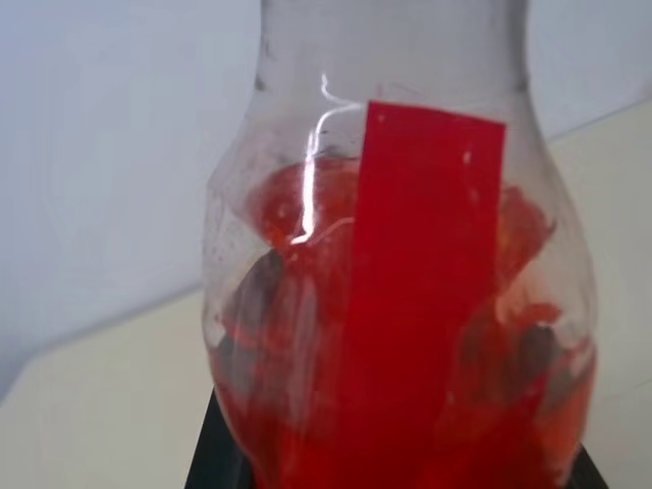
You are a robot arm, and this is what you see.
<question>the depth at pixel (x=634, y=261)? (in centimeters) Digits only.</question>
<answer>34.2</answer>
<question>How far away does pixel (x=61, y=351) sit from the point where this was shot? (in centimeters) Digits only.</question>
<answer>58.0</answer>
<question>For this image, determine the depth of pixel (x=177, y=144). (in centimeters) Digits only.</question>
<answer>49.6</answer>
